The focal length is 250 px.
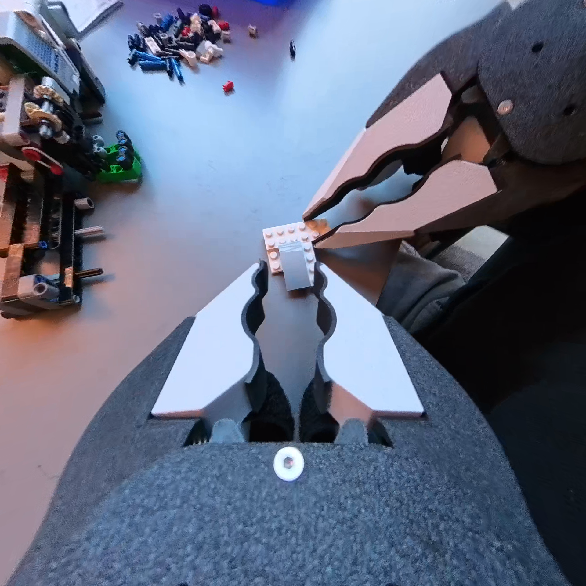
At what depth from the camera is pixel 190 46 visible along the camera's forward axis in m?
0.235

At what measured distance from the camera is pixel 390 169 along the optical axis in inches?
6.97

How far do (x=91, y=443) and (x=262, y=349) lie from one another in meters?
0.104

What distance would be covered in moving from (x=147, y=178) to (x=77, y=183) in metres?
0.051

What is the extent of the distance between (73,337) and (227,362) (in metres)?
0.138

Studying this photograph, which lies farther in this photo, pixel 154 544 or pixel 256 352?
pixel 256 352

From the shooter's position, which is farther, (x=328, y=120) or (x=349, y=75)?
(x=349, y=75)

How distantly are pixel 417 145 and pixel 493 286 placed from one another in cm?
14.5

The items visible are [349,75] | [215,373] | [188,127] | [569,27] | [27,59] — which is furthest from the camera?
[349,75]

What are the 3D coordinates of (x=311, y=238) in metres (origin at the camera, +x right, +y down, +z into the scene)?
(0.013, -0.039, 0.176)

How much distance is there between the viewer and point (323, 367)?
0.245 ft

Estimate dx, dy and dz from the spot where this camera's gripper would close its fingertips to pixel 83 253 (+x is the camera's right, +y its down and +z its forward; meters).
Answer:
(-0.144, -0.013, 0.017)

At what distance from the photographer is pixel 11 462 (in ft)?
0.424

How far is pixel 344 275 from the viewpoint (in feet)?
0.584

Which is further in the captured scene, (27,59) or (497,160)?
(27,59)

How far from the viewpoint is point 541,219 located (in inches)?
7.10

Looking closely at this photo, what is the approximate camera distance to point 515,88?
11.2cm

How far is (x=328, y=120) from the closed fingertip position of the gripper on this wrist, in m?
0.165

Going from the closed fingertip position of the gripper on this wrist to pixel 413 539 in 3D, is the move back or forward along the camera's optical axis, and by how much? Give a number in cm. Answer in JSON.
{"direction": "back", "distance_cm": 11.2}

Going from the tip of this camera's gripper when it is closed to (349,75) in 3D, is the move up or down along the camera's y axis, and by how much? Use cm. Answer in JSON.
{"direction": "up", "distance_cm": 20.6}

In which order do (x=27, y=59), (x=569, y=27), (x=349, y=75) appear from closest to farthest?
(x=569, y=27) → (x=27, y=59) → (x=349, y=75)

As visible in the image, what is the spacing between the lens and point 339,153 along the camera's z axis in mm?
214

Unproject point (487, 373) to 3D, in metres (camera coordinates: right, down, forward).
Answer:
(0.130, 0.054, 0.164)

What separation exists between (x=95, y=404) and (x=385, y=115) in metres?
0.232

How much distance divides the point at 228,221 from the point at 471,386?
0.209 meters

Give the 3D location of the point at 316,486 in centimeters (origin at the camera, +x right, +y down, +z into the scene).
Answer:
(0.4, 3.7, 4.7)

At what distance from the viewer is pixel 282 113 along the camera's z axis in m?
0.225
